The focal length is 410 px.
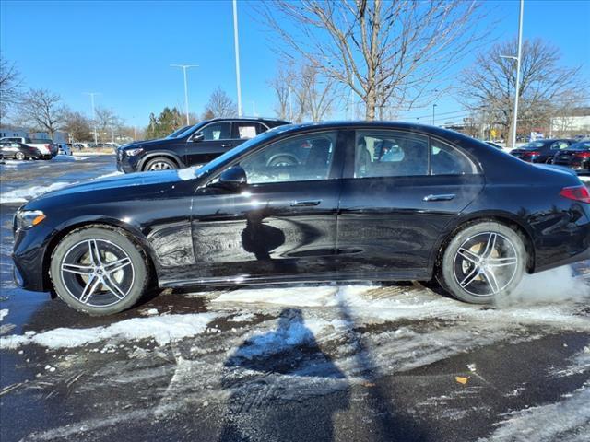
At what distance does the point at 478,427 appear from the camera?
2088 mm

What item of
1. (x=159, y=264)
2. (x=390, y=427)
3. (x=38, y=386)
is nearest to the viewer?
(x=390, y=427)

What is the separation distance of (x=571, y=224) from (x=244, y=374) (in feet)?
10.1

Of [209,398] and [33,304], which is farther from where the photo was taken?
[33,304]

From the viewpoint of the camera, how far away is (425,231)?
3473 millimetres

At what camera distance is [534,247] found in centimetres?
359

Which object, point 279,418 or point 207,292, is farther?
point 207,292

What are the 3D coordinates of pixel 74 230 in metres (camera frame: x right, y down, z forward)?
(-1.80, 0.08, 3.34)

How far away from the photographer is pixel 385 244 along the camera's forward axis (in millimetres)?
3469

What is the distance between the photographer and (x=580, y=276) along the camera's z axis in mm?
4355

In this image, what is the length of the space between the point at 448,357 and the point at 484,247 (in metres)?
1.27

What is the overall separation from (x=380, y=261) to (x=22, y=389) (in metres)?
2.67

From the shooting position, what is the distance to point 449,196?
3463mm

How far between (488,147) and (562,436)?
2.41 metres

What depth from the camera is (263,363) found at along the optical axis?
2682 millimetres

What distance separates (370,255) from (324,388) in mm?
1358

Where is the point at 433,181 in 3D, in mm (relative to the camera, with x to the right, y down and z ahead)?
(1184, -334, 3500)

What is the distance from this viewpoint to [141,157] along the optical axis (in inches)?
367

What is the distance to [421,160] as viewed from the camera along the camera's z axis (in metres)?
3.57

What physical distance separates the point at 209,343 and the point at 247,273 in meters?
0.68

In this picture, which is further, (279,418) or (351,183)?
(351,183)

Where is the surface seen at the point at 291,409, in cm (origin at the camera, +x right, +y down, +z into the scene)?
(-2, 102, 223)

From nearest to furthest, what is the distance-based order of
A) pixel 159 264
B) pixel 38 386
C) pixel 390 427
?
pixel 390 427 < pixel 38 386 < pixel 159 264
